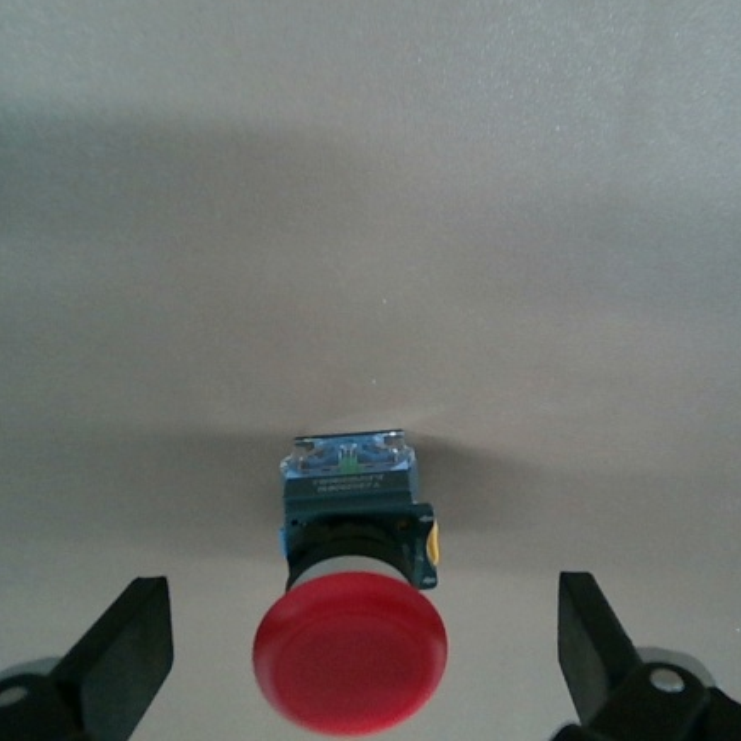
Measure how far the red button is from the gripper's fingertips. In millimeters, please. Format: JSON
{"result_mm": 27}

